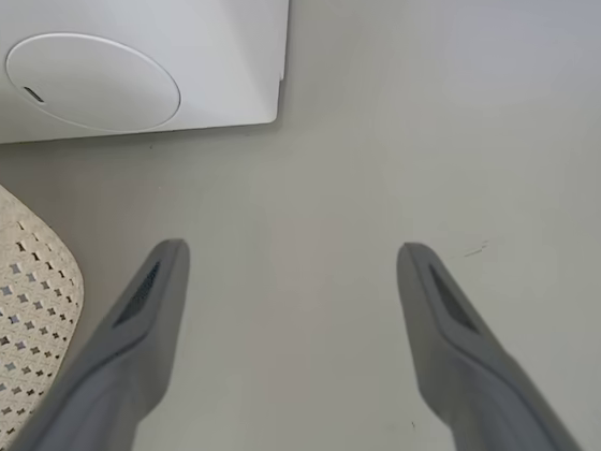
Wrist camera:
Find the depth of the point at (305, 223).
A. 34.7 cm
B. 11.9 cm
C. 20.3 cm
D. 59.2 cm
A. 34.7 cm
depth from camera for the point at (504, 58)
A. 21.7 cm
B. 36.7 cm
B. 36.7 cm
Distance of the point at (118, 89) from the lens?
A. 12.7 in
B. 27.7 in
A. 12.7 in
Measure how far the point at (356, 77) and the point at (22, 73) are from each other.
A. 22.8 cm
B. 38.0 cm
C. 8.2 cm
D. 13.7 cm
A. 22.8 cm
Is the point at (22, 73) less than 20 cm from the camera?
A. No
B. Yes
A. No
